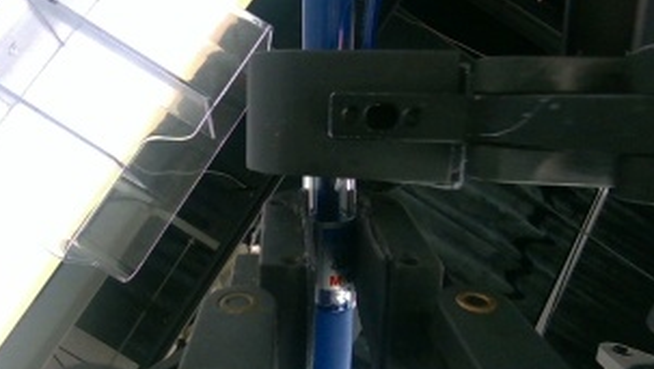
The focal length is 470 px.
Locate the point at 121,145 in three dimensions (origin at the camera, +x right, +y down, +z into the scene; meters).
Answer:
(-0.079, -0.015, 0.176)

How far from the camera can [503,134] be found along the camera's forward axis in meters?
0.08

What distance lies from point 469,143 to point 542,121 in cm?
1.2

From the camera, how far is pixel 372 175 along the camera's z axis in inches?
3.43

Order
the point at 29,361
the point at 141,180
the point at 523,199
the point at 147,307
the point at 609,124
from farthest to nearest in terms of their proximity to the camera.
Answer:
the point at 523,199 → the point at 147,307 → the point at 29,361 → the point at 141,180 → the point at 609,124

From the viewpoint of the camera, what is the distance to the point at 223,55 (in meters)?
0.19

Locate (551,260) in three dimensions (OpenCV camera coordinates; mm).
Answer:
(1104, 377, 2406)

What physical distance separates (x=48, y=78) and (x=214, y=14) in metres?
0.07

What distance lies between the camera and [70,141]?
173 millimetres

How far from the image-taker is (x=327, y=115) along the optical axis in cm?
8.5

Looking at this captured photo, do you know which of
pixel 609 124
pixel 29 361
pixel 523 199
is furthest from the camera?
pixel 523 199

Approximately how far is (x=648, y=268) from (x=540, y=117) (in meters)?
2.93

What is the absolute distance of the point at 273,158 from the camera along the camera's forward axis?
8.8cm

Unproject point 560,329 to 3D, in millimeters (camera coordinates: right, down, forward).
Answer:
(1152, 722, 2404)

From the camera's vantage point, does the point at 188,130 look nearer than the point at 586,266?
Yes

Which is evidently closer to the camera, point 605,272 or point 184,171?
point 184,171

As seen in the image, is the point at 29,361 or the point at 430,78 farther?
the point at 29,361

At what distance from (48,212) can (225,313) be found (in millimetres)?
135

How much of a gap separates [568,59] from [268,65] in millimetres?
48

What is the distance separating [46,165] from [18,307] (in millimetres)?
266

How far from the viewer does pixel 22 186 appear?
0.548ft

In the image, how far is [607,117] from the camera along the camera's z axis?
0.07 meters

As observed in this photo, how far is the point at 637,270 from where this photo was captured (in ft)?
8.16
